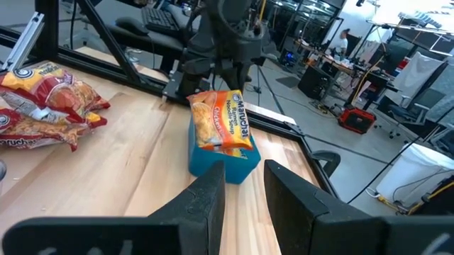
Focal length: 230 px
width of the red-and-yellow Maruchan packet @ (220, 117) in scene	95 mm
